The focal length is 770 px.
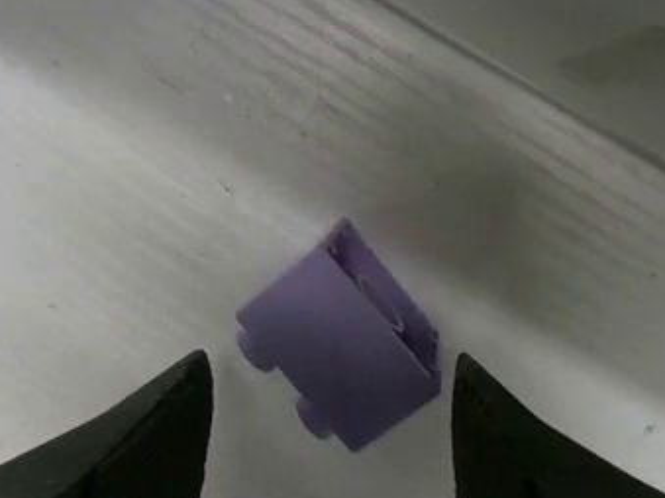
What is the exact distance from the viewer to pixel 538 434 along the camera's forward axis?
0.335ft

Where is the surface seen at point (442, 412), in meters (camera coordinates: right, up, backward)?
(0.023, -0.034, -0.158)

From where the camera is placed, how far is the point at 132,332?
164 mm

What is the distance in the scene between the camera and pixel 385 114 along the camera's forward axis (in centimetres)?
14.9

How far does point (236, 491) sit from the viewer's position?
0.17 meters

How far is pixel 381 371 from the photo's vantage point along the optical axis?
0.14 metres

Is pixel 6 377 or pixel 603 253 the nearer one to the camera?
pixel 603 253

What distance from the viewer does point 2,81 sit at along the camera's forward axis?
0.16 metres

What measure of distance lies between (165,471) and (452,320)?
6.5cm

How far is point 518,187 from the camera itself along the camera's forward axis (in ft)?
0.48

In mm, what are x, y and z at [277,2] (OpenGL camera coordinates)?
(-10, 46, -148)

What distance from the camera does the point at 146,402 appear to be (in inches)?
4.63

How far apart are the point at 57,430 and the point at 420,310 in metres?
0.09

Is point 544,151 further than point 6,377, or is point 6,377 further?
point 6,377

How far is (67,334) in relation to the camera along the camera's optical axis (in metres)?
0.17

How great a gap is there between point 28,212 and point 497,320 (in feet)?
0.32

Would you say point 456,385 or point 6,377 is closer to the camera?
point 456,385

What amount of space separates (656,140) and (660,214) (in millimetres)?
40

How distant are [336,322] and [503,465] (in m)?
0.05

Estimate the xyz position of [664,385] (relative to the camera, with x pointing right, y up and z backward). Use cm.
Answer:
(6.7, -2.7, -15.1)
